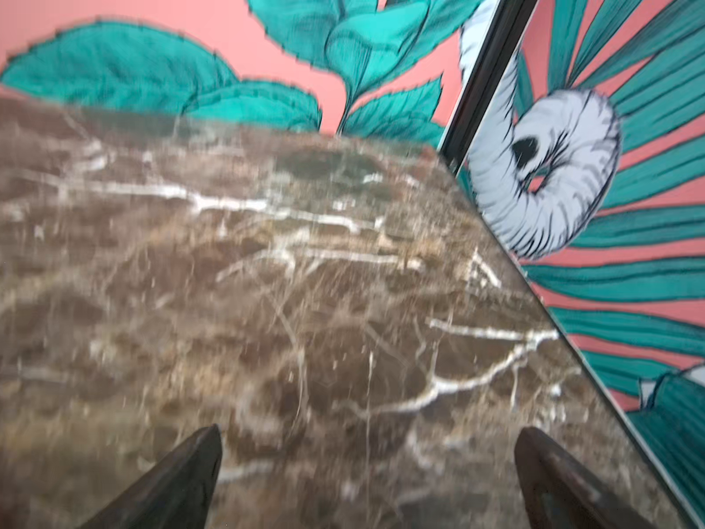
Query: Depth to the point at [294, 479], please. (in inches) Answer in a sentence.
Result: Measured from the camera, the point at [294, 479] is 5.7 inches away.
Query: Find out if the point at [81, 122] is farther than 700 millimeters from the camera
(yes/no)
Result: No.
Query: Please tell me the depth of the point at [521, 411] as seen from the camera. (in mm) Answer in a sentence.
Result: The point at [521, 411] sits 189 millimeters from the camera.
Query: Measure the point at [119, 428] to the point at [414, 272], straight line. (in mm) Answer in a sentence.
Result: Between the point at [119, 428] and the point at [414, 272], the distance is 210 millimeters.
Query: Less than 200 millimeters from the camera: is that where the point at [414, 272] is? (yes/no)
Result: No.
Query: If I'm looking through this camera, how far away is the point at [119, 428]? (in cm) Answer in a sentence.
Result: In this image, the depth of the point at [119, 428] is roughly 14.7 centimeters.
